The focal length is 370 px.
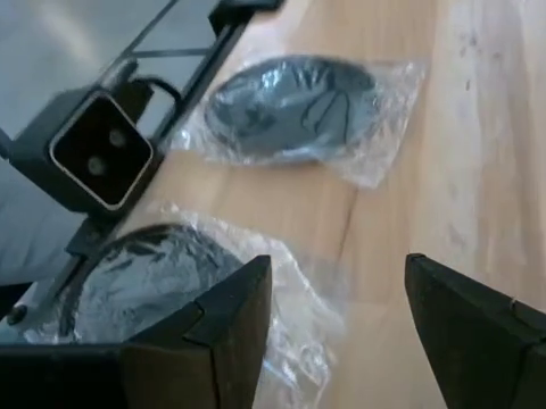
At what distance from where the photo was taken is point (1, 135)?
0.78 meters

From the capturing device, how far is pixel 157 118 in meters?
0.23

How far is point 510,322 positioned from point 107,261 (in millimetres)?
163

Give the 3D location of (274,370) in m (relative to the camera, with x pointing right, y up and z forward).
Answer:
(0.001, -0.057, 0.126)

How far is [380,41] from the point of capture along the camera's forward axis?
22.3 centimetres

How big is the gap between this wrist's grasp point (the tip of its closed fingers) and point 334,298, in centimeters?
3.2

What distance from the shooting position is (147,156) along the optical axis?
0.20m

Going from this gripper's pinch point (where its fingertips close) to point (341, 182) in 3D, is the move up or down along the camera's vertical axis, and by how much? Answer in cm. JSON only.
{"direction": "up", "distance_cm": 2.9}

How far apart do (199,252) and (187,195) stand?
0.122 ft

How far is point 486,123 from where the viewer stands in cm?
16.3

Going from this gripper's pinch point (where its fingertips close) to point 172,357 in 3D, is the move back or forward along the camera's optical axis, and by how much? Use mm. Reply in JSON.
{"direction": "back", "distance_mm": 62}

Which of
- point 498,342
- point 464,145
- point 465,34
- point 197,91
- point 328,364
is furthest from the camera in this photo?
point 197,91

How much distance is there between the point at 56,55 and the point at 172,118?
2482 millimetres

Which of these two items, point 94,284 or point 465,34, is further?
point 465,34

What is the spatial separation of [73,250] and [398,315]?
0.508 ft

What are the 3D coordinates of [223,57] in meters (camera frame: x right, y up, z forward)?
(-0.034, 0.104, 0.264)

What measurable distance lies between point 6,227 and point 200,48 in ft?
5.04

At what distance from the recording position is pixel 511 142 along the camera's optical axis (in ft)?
0.50

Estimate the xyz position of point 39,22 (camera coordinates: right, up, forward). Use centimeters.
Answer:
(-158.7, 124.5, 263.9)

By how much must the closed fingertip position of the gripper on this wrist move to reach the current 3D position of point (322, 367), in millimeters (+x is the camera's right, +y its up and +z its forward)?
(-3, -36, 14)

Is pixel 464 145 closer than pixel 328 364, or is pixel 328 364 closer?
pixel 328 364

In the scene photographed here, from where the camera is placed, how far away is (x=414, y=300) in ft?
0.32

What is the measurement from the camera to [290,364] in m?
0.13

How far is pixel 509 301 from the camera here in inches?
2.76

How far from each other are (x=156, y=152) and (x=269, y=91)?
7.0cm

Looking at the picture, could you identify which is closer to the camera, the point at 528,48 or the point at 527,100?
the point at 527,100

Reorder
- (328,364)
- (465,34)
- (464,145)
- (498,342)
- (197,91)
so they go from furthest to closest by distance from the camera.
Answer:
(197,91)
(465,34)
(464,145)
(328,364)
(498,342)
